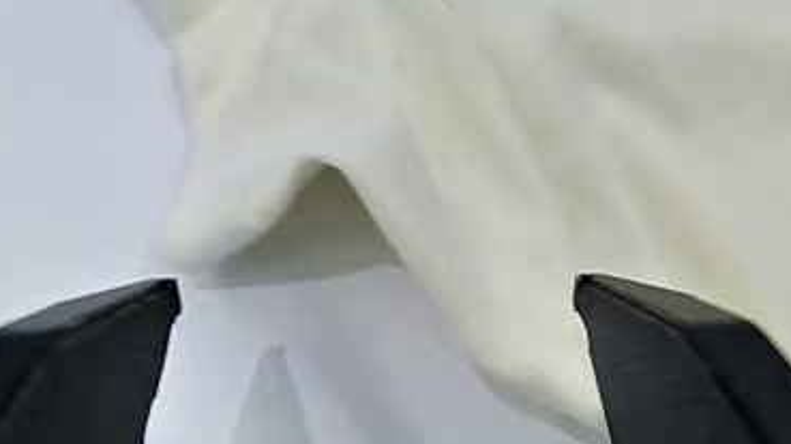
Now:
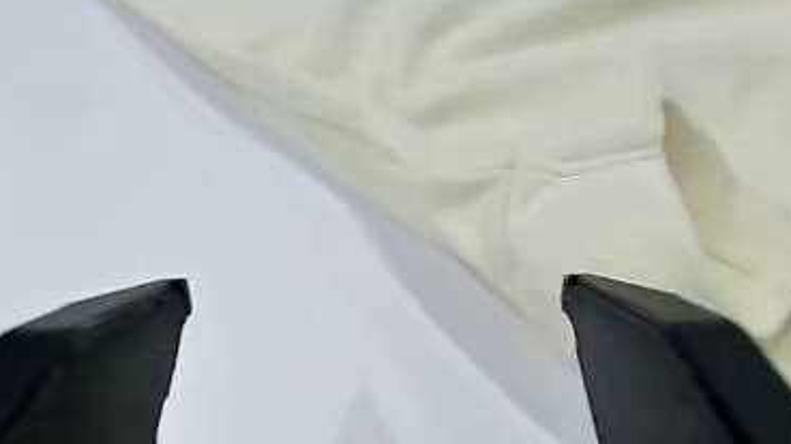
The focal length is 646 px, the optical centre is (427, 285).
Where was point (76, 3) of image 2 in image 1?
out of view
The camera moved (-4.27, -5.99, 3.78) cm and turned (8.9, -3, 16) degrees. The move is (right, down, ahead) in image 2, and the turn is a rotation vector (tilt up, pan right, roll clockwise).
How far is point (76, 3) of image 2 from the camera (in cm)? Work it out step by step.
Match in image 1: out of view, so can't triangulate
Estimated depth ≈ 25.8 cm
